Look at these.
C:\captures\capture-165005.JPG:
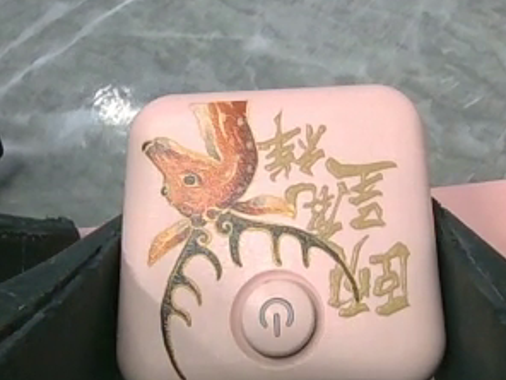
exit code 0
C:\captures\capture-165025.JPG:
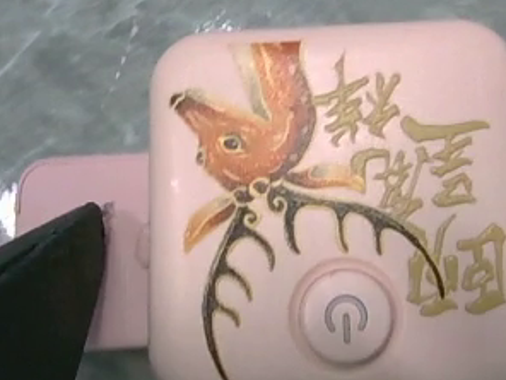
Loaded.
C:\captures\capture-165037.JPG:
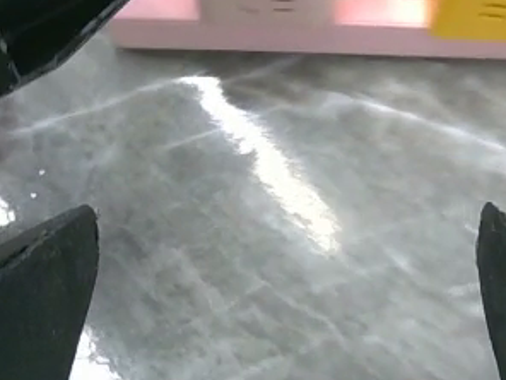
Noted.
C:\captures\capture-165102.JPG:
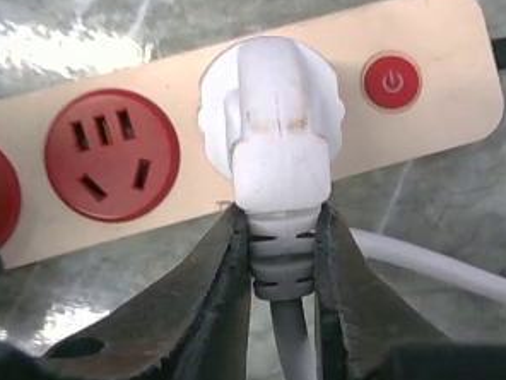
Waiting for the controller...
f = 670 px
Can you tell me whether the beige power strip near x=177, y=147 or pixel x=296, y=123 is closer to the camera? pixel x=296, y=123
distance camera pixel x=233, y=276 10.8 centimeters
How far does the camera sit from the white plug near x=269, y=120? 12.8 centimeters
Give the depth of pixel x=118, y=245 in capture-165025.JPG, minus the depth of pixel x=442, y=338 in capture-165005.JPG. 4.7 centimeters
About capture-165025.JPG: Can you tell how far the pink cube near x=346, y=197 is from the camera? 9.4 centimeters
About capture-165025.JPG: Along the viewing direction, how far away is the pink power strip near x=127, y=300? 15.6 centimeters
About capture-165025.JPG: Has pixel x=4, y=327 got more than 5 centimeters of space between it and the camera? yes
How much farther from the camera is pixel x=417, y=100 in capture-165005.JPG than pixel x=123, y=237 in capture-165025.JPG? 3.7 centimeters
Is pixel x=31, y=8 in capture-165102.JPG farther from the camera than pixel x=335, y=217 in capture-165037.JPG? no
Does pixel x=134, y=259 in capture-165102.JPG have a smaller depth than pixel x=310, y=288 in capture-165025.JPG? no
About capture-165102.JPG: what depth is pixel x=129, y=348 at 7.8 centimeters
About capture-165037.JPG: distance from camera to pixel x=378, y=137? 30.4 centimeters
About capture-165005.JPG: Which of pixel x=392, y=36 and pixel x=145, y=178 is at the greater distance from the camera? pixel x=392, y=36
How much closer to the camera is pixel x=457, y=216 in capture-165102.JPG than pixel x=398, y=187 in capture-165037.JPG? 7.8 centimeters
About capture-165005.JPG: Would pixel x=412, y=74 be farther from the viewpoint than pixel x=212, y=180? yes
